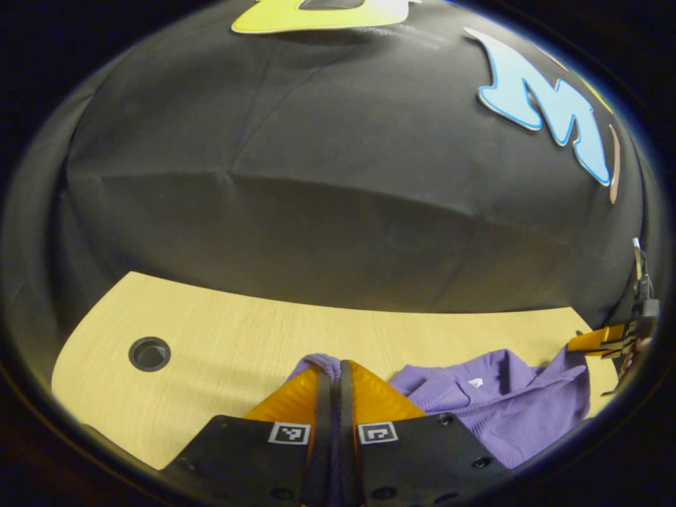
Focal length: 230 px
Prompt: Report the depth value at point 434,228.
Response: From the viewpoint of this photo, point 434,228 is 11.3 inches away.

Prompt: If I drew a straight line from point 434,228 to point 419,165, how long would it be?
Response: Point 434,228 and point 419,165 sit about 3.9 inches from each other.

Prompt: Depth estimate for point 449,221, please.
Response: Point 449,221 sits 11.1 inches from the camera.

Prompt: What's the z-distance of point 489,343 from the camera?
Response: From where the picture was taken, point 489,343 is about 11.4 inches away.

